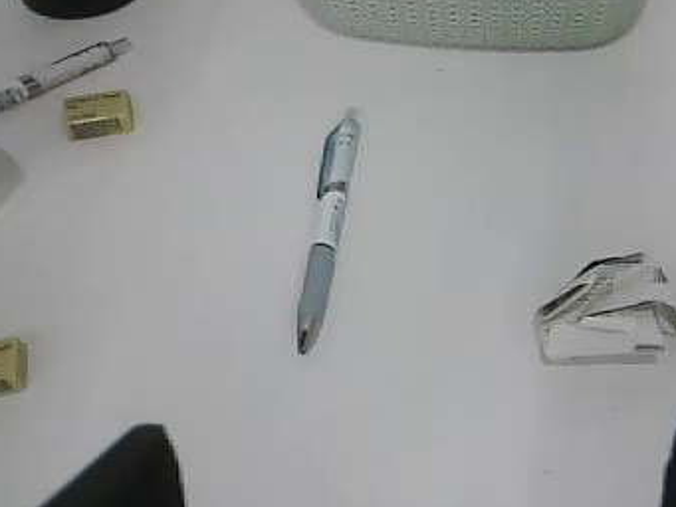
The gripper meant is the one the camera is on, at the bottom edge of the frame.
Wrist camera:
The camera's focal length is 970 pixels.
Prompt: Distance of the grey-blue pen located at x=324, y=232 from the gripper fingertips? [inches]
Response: 12.4 inches

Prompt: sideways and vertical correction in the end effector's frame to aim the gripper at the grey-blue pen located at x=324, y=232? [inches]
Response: left: 1.6 inches / down: 3.2 inches

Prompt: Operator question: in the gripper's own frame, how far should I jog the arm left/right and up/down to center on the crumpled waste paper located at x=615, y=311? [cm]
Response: right: 8.3 centimetres / down: 10.3 centimetres

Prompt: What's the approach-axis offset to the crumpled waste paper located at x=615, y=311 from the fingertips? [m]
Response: 0.262 metres

